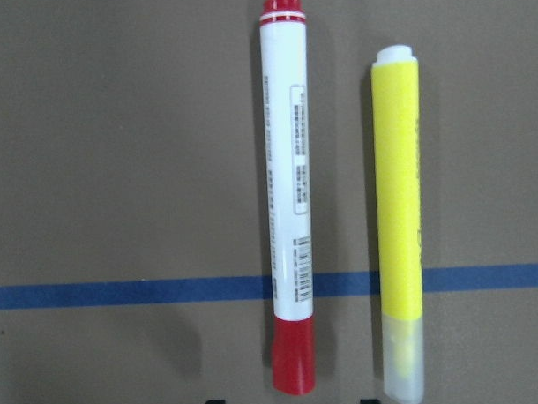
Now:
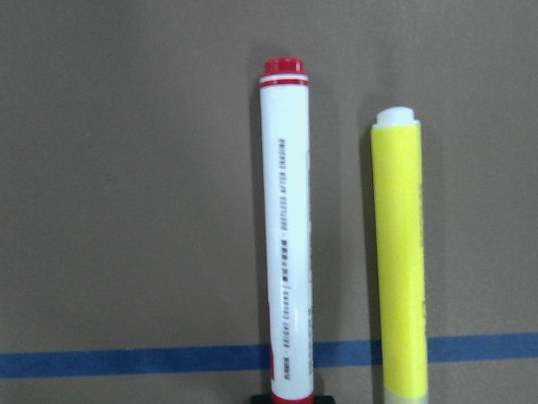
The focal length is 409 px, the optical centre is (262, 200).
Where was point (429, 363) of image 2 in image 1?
[424, 291]
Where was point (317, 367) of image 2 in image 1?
[318, 296]
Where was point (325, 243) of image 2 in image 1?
[327, 180]
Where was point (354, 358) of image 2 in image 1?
[353, 288]
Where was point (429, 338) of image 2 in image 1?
[425, 268]
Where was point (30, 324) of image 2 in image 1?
[52, 257]
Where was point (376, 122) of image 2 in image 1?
[376, 60]
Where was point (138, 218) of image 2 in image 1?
[152, 156]
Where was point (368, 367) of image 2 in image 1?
[367, 296]
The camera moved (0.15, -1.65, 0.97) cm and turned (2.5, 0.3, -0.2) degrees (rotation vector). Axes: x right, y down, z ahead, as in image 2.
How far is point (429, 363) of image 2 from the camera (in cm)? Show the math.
Same point in image 1: (424, 291)
Lens distortion: small
With the camera's turn undone = (424, 291) rotated by (-2.5, -0.3, 0.2) degrees = (423, 310)
Parallax in y = 310 − 363 = -53 px
Pixels from centre = 310 − 200 = 110 px
Depth = (focal length × move down − pixels from centre × move ahead) ÷ parallax = (409 × (-1.65) − 110 × 0.97) ÷ (-53) = (-674.85 − 106.7) ÷ (-53) = -781.55 ÷ (-53) = 14.7 cm
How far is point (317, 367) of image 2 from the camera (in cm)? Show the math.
Same point in image 1: (318, 296)
Lens distortion: small
With the camera's turn undone = (318, 296) rotated by (-2.5, -0.3, 0.2) degrees = (316, 315)
Parallax in y = 315 − 367 = -52 px
Pixels from centre = 315 − 200 = 115 px
Depth = (focal length × move down − pixels from centre × move ahead) ÷ parallax = (409 × (-1.65) − 115 × 0.97) ÷ (-52) = (-674.85 − 111.55) ÷ (-52) = -786.4 ÷ (-52) = 15.1 cm
